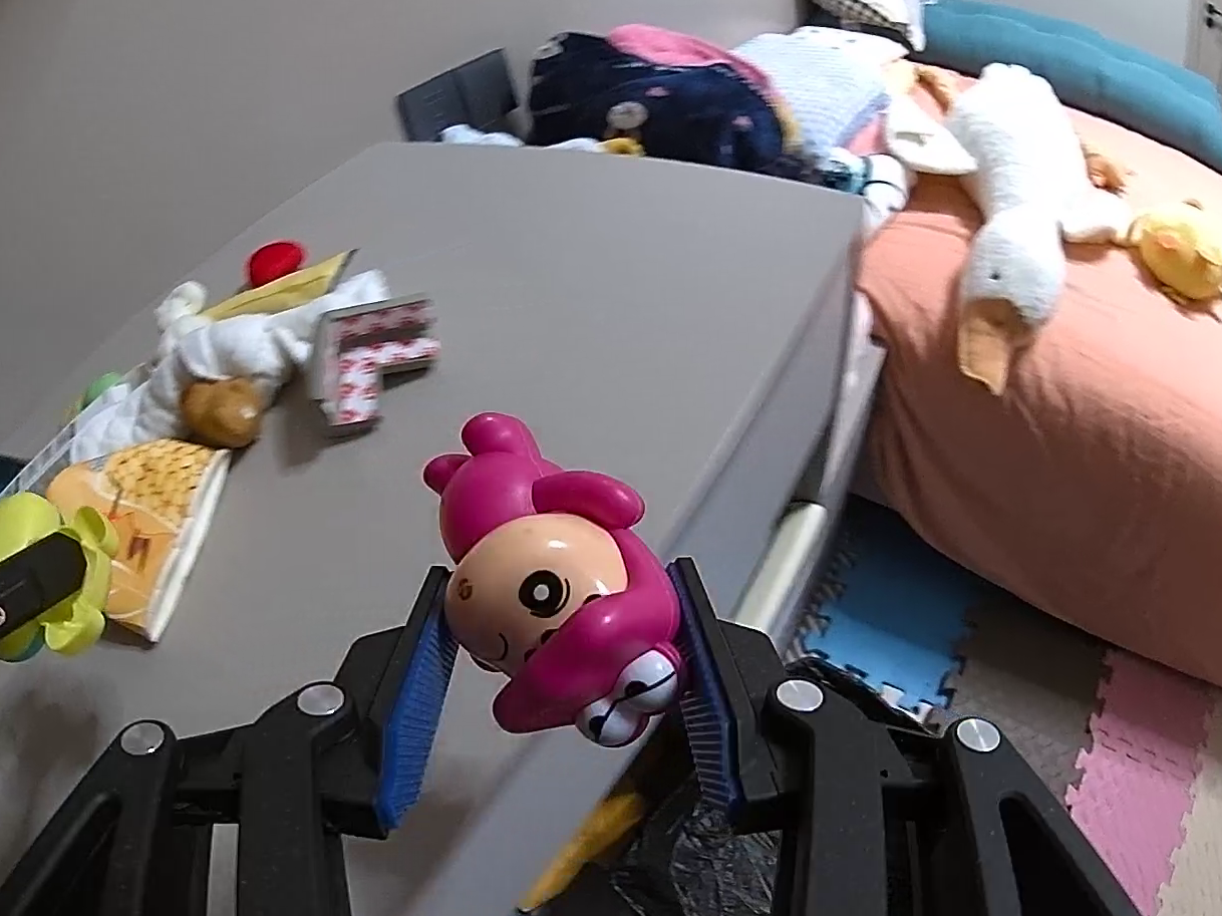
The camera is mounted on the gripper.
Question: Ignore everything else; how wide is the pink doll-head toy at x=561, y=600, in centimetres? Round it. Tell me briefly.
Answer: About 4 centimetres across.

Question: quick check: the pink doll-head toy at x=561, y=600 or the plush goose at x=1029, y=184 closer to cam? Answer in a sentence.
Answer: The pink doll-head toy is closest.

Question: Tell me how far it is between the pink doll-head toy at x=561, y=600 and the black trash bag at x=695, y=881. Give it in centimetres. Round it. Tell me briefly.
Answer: ~81 centimetres

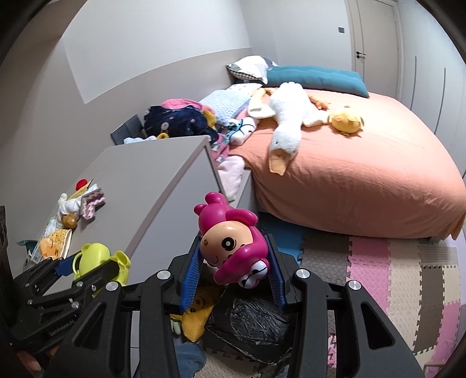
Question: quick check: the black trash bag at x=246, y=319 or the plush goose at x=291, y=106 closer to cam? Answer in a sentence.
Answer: The black trash bag is closest.

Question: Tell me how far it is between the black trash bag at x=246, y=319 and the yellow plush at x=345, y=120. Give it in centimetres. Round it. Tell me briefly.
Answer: ~113 centimetres

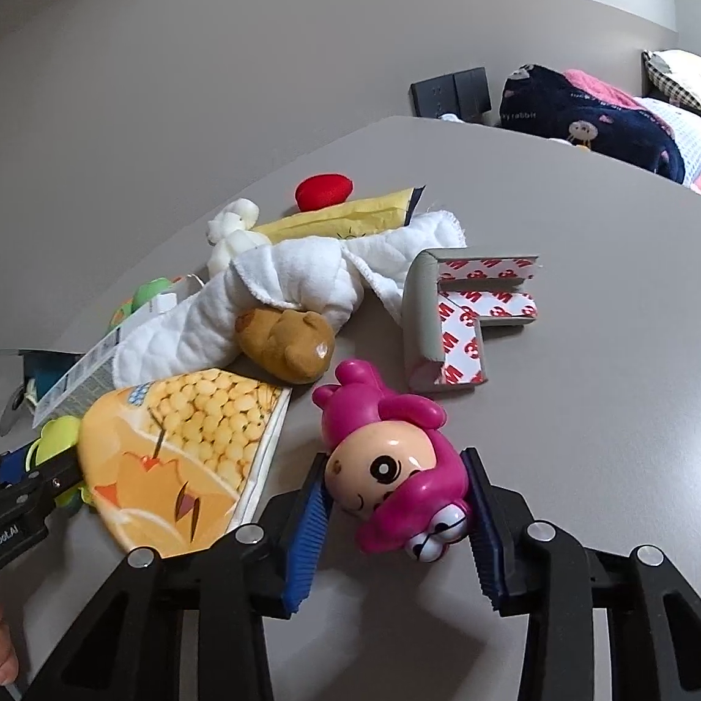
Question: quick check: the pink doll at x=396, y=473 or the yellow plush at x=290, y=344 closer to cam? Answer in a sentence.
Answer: The pink doll is closest.

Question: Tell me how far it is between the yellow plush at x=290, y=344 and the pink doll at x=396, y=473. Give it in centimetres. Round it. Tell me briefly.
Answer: ~8 centimetres

